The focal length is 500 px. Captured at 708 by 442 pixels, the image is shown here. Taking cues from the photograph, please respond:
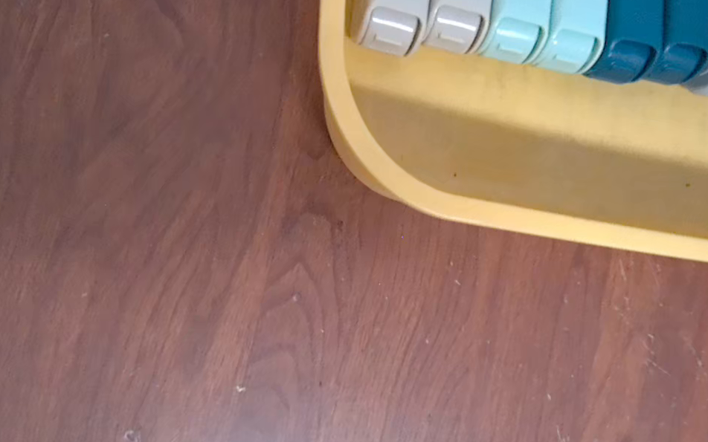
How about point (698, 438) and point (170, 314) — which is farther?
point (698, 438)

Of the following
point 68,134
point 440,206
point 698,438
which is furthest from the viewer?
point 698,438

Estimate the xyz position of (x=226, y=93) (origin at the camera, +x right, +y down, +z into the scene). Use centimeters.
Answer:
(-5.5, -5.2, 21.7)

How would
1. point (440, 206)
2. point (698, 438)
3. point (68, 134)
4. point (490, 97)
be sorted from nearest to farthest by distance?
point (440, 206), point (68, 134), point (490, 97), point (698, 438)

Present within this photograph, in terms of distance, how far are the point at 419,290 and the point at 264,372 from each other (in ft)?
0.255

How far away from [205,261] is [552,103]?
7.21 inches

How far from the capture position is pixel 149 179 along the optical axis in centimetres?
20.9

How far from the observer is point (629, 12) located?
22.1cm

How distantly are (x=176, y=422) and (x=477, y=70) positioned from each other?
201 mm

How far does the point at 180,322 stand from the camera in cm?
21.0

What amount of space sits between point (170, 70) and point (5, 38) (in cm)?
6.2

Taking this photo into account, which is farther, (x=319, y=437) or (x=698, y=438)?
(x=698, y=438)

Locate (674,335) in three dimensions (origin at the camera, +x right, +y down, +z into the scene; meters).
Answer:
(0.173, 0.058, 0.265)

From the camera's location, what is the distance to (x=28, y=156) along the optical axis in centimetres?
19.9

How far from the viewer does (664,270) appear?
26.5 centimetres

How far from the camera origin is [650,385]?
26.1 cm

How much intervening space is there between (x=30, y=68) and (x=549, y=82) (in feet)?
0.769

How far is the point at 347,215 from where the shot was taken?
22.7 centimetres

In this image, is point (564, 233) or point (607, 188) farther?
point (607, 188)

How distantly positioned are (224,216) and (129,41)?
79 millimetres

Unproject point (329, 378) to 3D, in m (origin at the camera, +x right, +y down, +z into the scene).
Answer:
(-0.010, 0.065, 0.223)

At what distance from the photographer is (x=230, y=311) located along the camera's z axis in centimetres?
21.4

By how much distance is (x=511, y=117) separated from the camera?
24.6 cm
